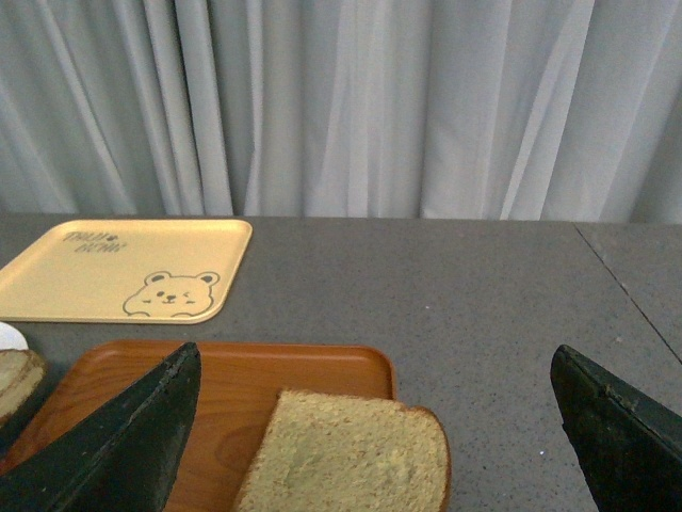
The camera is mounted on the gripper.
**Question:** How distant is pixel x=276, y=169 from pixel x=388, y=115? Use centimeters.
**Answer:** 18.8cm.

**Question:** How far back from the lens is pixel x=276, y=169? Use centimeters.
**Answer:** 65.8cm.

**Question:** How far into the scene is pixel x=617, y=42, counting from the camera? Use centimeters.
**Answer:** 50.4cm.

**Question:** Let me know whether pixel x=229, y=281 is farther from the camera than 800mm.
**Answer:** No.

